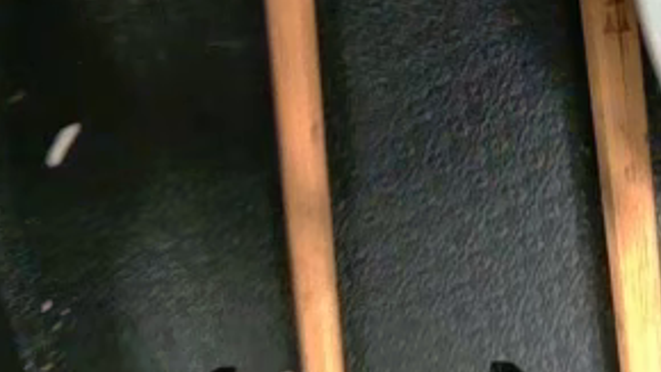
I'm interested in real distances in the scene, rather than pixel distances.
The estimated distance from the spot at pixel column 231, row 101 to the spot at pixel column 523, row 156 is 48 mm.
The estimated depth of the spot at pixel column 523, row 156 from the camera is 121 mm.
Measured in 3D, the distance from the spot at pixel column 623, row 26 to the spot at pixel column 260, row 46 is 57 mm.
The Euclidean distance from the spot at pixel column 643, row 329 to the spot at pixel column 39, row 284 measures 104 mm.
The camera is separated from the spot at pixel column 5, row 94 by 119 mm.
